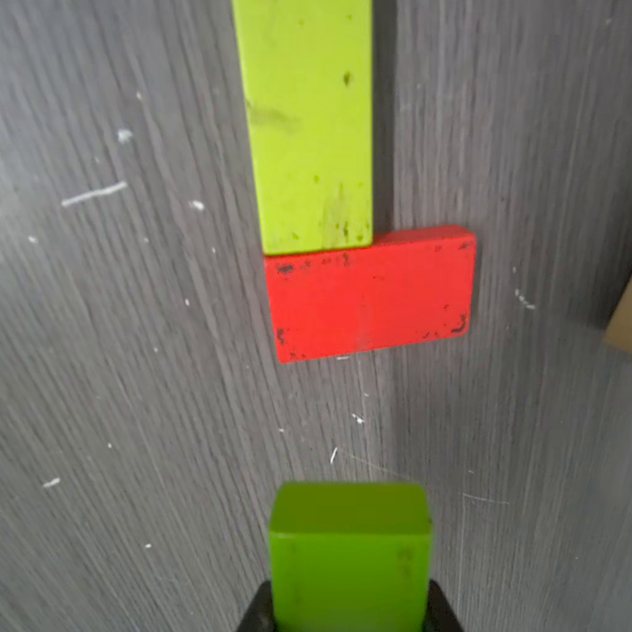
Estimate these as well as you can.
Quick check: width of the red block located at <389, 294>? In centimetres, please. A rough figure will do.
3
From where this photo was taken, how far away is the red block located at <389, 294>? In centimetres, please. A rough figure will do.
12
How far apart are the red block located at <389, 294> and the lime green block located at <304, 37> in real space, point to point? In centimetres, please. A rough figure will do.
6
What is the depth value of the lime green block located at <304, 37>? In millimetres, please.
91
